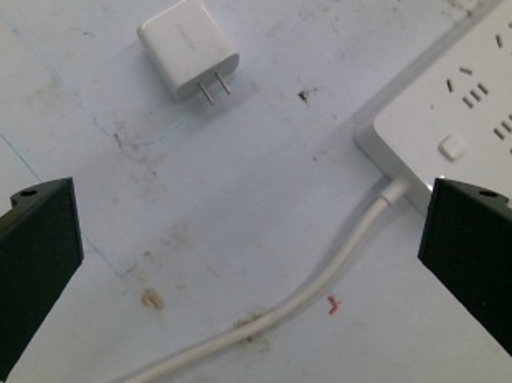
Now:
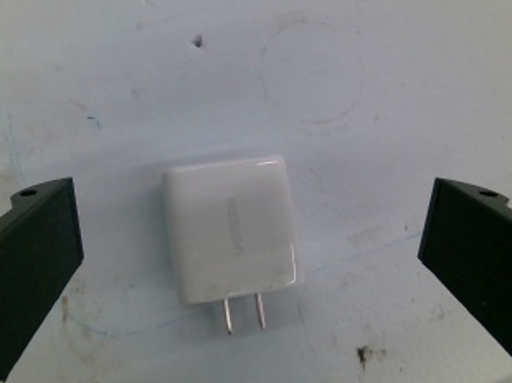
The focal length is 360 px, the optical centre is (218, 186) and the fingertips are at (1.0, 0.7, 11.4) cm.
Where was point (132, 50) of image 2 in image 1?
out of view
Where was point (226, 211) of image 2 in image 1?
[178, 30]
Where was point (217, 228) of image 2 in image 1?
[177, 43]
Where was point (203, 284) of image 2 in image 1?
[181, 73]
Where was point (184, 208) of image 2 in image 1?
[155, 41]
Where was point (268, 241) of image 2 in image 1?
[207, 37]
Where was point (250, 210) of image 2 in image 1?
[190, 25]
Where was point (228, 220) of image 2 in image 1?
[181, 36]
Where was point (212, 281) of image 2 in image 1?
[185, 70]
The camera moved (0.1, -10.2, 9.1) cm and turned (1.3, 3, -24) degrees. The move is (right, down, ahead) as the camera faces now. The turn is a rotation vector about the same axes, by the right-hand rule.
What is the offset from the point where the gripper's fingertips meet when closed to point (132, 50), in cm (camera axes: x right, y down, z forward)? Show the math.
Match in image 1: out of view, so can't triangulate
Estimated depth ≈ 16.0 cm
Right of the camera = (x − centre x) × depth ÷ focal length = (132 − 218) × 16.0 ÷ 360 = -3.8 cm
Down from the camera = (y − centre y) × depth ÷ focal length = (50 − 186) × 16.0 ÷ 360 = -6.0 cm
From the fingertips = (right, down, depth) − fingertips = (-3.8, -6.0, 16.0) − (1.0, 0.7, 11.4) = (-4.8, -6.7, 4.6) cm
Would the fingertips close on that exact spot? no
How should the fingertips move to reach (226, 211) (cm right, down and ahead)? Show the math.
Match in image 1: (178, 30)
Lens distortion: small
Without the rotation = (178, 30) rotated by (-1.3, -3, 24) degrees = (225, 32)
Parallax in y = 32 − 211 = -179 px
Pixels from centre = 32 − 186 = -154 px
Depth = (focal length × move down − pixels from centre × move ahead) ÷ parallax = (360 × (-10.2) − (-154) × 9.1) ÷ (-179) = (-3672 − (-1401.4)) ÷ (-179) = -2270.6 ÷ (-179) = 12.7 cm
Right of the camera = (x − centre x) × depth ÷ focal length = (226 − 218) × 12.7 ÷ 360 = 0.3 cm
Down from the camera = (y − centre y) × depth ÷ focal length = (211 − 186) × 12.7 ÷ 360 = 0.9 cm
From the fingertips = (right, down, depth) − fingertips = (0.3, 0.9, 12.7) − (1.0, 0.7, 11.4) = (-0.7, 0.2, 1.3) cm
Would the fingertips close on that exact spot? maybe
